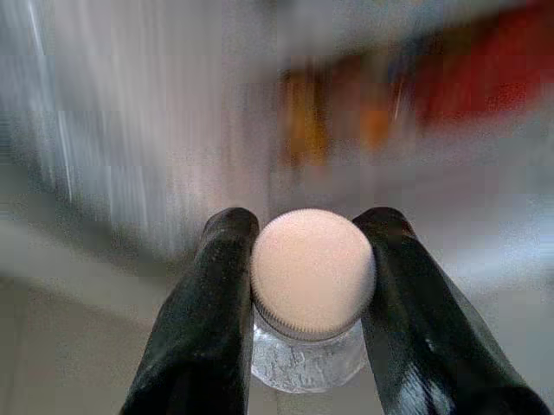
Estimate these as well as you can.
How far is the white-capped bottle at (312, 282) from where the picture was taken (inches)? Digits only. 3.0
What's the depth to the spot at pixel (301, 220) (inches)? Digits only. 3.3
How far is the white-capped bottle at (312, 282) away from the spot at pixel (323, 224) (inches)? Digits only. 0.5
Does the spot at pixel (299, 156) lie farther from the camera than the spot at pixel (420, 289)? Yes.
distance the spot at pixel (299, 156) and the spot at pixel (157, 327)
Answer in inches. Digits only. 16.8
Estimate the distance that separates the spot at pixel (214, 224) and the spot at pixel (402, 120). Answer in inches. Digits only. 16.7
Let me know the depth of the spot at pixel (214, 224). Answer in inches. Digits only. 3.5
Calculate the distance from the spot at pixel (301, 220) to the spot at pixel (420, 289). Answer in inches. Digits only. 1.2
